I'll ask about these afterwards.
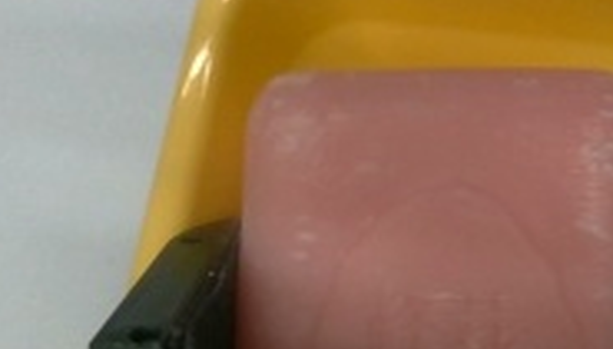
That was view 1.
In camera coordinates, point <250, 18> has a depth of 112 millimetres.
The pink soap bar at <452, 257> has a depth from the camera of 73 millimetres.
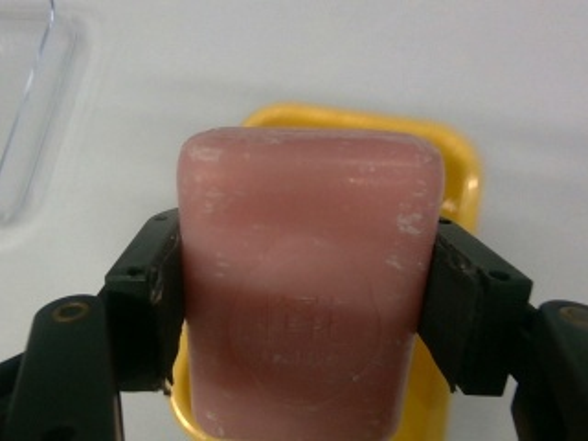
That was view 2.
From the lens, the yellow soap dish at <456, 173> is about 150 millimetres away.
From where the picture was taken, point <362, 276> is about 73 millimetres away.
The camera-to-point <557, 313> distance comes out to 68 millimetres.
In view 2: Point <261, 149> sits 70 millimetres from the camera.
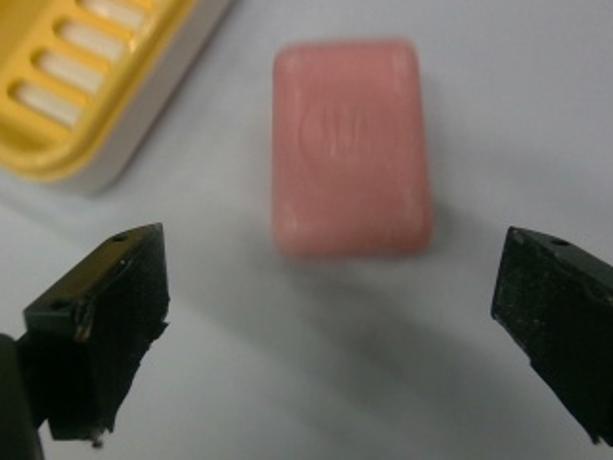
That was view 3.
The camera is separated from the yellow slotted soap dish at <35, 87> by 169 millimetres.
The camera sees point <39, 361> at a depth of 62 millimetres.
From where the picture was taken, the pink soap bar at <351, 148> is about 139 millimetres away.
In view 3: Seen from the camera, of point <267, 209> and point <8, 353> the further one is point <267, 209>.
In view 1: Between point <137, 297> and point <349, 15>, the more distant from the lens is point <349, 15>.
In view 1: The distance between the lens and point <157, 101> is 150 millimetres.
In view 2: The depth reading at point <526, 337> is 69 millimetres.
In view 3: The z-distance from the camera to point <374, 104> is 142 millimetres.
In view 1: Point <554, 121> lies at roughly 75 millimetres from the camera.
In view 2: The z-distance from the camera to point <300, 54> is 206 millimetres.
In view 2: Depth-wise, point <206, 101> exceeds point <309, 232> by 135 millimetres.
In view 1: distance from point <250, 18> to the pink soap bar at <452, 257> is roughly 55 millimetres
